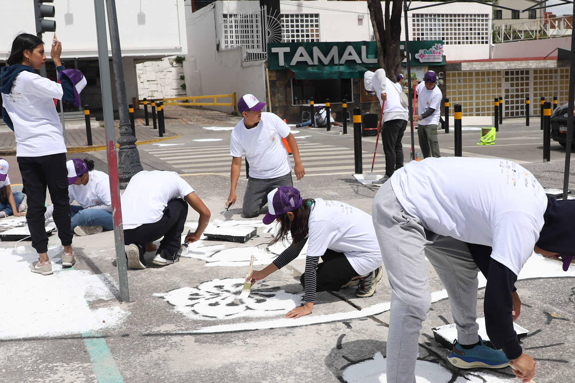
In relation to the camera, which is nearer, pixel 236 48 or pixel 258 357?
pixel 258 357

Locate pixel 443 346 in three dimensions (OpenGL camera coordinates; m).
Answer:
(0.90, -0.89, -3.75)

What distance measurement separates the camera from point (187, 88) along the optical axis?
1445 inches

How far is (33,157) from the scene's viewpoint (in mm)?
5475

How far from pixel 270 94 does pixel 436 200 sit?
74.9 ft

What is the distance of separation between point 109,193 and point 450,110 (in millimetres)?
22929

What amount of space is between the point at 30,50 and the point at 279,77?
20.3 metres

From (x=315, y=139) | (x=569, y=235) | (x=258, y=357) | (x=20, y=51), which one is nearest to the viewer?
(x=569, y=235)

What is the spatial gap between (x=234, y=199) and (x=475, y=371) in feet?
13.4

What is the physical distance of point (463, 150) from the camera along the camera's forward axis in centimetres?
1456

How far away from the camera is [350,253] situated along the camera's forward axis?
15.3 ft

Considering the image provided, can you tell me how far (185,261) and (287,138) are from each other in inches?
78.8

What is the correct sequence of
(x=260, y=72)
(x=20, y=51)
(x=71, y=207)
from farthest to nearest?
1. (x=260, y=72)
2. (x=71, y=207)
3. (x=20, y=51)

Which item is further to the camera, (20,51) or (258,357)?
(20,51)

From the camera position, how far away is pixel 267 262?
588 cm

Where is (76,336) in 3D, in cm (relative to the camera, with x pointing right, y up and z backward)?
(-131, -91, -430)

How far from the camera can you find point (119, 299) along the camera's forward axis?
497 centimetres

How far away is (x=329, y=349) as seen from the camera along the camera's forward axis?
388cm

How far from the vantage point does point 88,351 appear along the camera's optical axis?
404 centimetres

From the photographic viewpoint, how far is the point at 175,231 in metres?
5.97

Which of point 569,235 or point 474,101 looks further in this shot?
point 474,101

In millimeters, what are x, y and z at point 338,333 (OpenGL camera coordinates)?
(318, -886, -4106)

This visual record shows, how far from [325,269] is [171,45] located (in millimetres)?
21890
